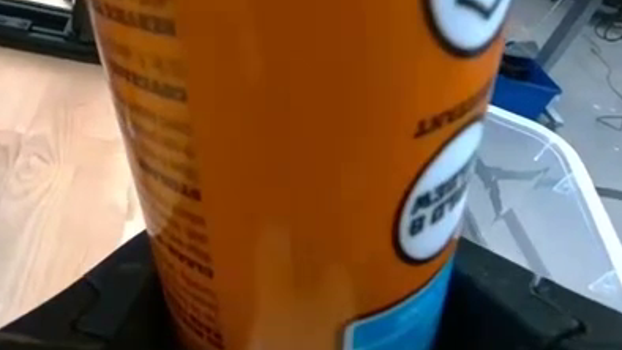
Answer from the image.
Estimate how far point 553,210 lies from point 524,32 in the physical scene. I need it in centimeters.
Answer:
329.5 cm
Estimate how far point 27,109 lies from point 548,301 in the physical scene. I need it in centimeters.
Answer:
46.8 cm
Estimate how far point 90,295 lies from point 194,235 in the physical scene. I need it in centimeters.
Answer:
1.8 cm
